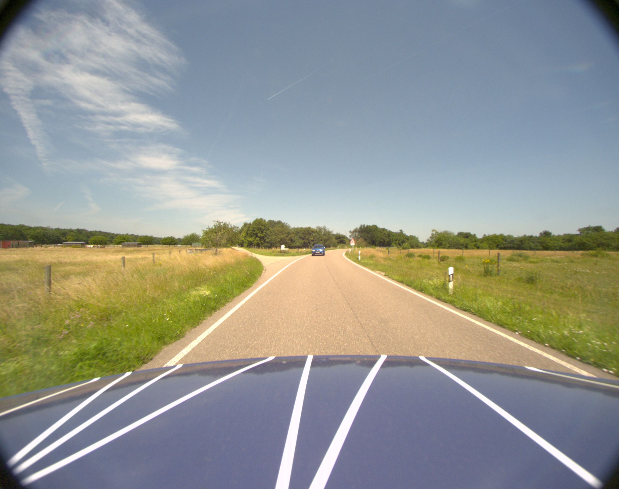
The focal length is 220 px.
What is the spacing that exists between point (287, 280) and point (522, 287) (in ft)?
37.4

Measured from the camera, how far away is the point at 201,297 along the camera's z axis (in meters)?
5.67

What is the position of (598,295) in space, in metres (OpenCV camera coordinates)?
(10.89, 1.85, 8.23)

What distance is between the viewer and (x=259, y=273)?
498 inches

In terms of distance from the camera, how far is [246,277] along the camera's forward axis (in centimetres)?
928

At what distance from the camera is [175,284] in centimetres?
772

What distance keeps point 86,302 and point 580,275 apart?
2709cm

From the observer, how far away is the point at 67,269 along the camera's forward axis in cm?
1351

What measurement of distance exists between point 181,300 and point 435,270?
54.4 ft

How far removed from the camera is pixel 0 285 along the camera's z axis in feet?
29.5

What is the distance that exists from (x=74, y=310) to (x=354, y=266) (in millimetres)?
15183

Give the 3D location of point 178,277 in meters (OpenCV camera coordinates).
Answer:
(-5.35, 1.25, 8.79)

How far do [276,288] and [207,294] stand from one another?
2573mm

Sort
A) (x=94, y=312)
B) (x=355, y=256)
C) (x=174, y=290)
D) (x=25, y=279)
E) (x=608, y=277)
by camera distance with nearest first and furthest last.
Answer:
(x=94, y=312) → (x=174, y=290) → (x=25, y=279) → (x=608, y=277) → (x=355, y=256)

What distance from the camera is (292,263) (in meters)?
19.2

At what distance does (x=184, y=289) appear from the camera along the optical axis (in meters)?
7.75

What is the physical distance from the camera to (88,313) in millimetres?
4687

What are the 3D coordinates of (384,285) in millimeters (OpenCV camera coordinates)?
(3158, 1638, 9342)

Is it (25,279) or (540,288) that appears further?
(25,279)

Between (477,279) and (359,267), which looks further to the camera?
(359,267)

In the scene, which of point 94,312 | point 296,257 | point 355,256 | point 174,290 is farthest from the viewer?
point 296,257

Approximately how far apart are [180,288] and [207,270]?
3331mm

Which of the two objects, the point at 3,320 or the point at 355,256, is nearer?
the point at 3,320
